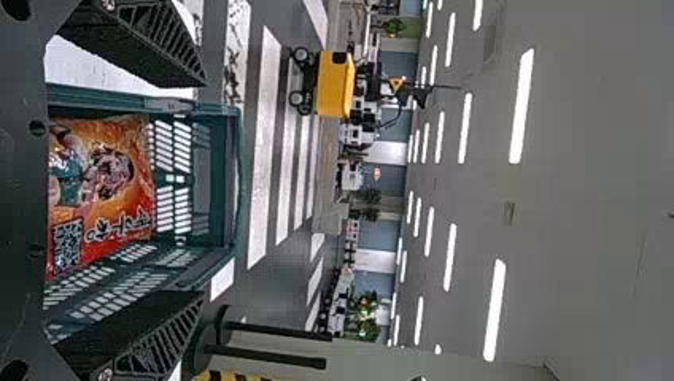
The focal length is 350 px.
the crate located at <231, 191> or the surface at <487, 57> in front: The crate located at <231, 191>
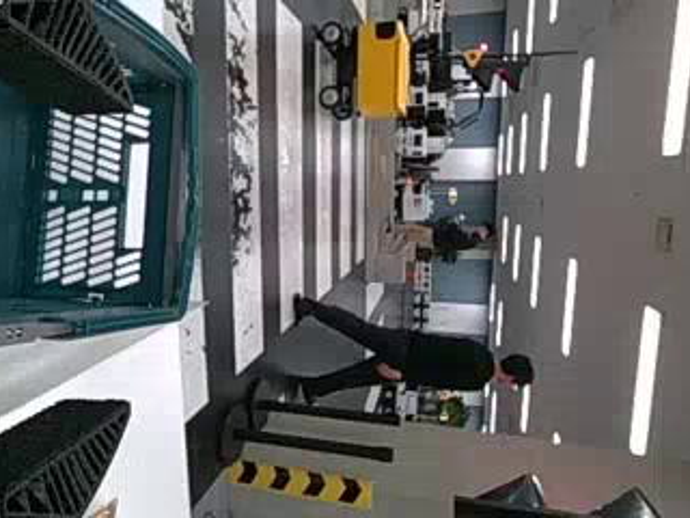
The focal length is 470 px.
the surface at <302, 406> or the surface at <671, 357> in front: The surface at <302, 406>
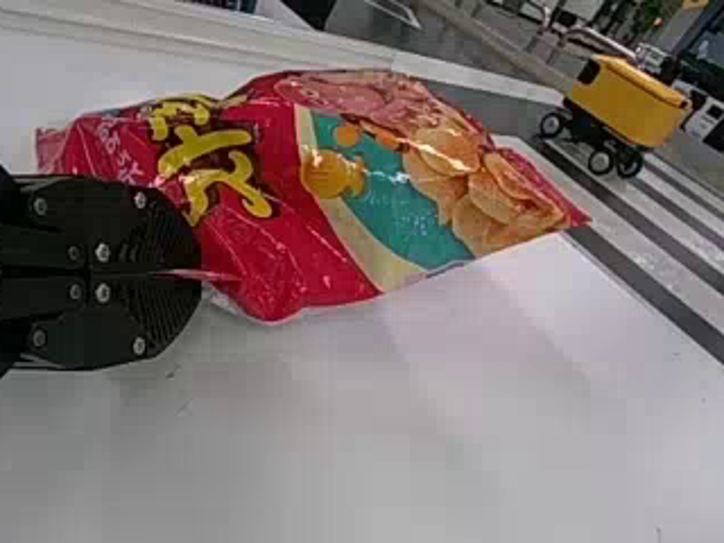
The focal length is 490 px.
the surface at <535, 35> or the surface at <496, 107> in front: The surface at <496, 107>
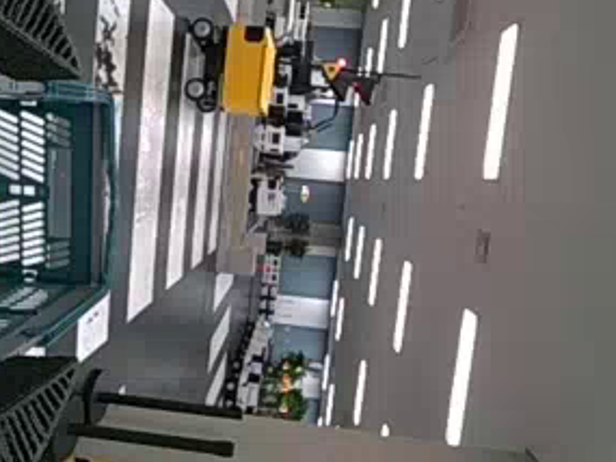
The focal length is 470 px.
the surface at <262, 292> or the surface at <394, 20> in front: The surface at <394, 20>
